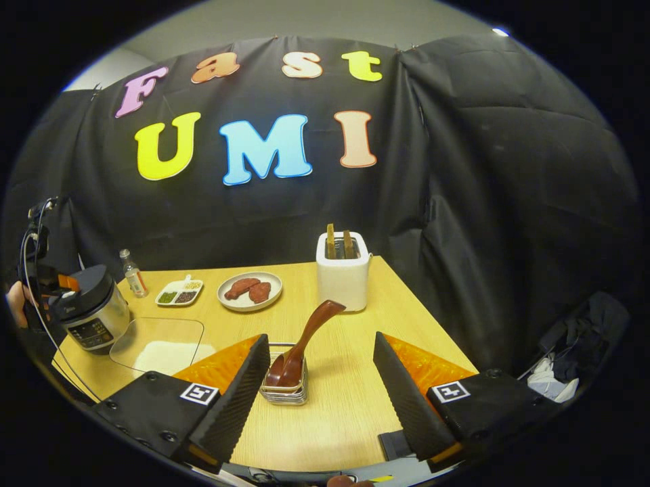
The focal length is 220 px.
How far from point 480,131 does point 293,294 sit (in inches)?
38.60

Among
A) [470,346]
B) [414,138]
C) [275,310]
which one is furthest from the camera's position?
[414,138]

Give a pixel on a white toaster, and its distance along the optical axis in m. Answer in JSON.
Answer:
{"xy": [342, 277], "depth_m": 0.487}

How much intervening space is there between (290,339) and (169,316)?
1.292 feet

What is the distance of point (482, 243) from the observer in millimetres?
708

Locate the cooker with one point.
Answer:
(92, 311)

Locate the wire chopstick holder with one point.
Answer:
[286, 391]

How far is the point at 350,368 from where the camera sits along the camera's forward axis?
0.34m

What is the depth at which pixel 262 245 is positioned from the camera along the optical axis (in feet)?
2.93

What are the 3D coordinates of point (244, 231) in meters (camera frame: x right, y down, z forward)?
(-0.335, -0.057, 0.859)

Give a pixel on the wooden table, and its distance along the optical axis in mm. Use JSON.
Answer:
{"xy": [353, 406], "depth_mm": 255}

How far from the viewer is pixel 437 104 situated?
72.4 centimetres

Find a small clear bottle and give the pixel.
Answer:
(133, 273)

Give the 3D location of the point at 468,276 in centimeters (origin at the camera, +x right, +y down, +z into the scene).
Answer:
(60.5, 15.6, 76.1)

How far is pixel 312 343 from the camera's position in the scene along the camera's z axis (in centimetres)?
42.1

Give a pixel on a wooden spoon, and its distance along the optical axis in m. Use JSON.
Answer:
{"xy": [309, 335], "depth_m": 0.284}

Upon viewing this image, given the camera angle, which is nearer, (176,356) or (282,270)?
(176,356)

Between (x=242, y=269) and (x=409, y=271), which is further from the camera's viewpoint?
(x=409, y=271)

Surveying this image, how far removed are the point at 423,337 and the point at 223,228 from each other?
2.730 feet

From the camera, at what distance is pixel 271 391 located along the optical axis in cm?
24.4

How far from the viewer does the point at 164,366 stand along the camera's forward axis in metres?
0.30

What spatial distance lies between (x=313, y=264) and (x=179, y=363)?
59.7 cm

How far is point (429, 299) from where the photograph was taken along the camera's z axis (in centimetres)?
93.6
